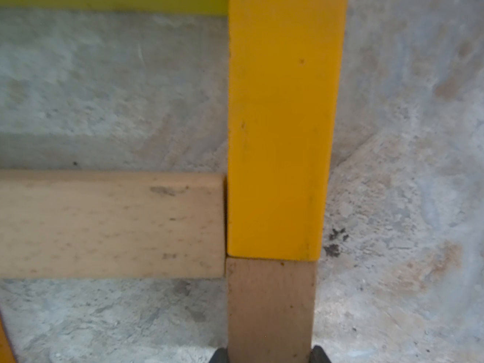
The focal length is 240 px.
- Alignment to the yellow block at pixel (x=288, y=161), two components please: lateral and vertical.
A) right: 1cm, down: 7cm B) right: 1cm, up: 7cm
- B
